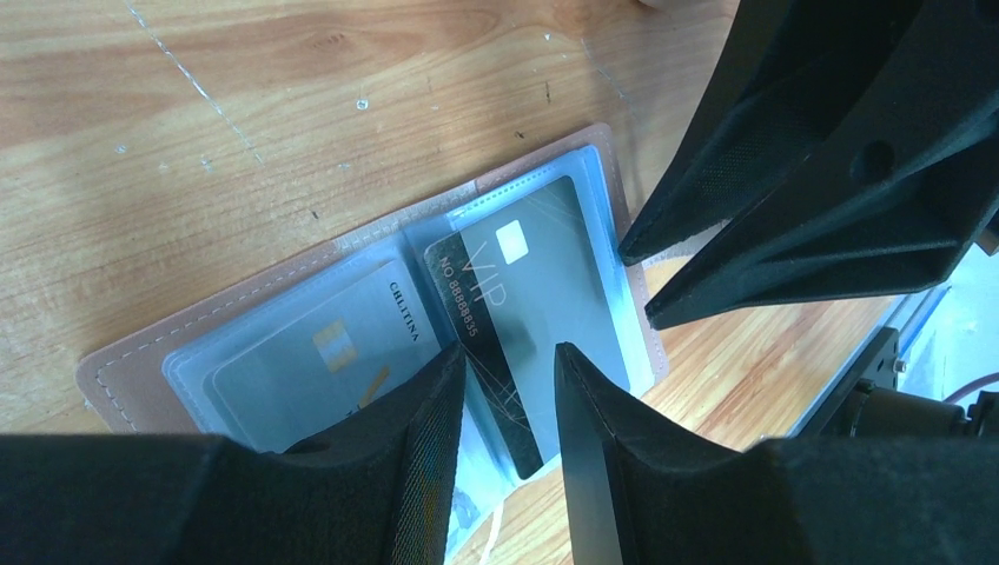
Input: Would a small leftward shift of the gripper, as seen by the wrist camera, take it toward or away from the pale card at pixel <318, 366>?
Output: toward
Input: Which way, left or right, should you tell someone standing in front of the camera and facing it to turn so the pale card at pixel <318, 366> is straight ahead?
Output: right
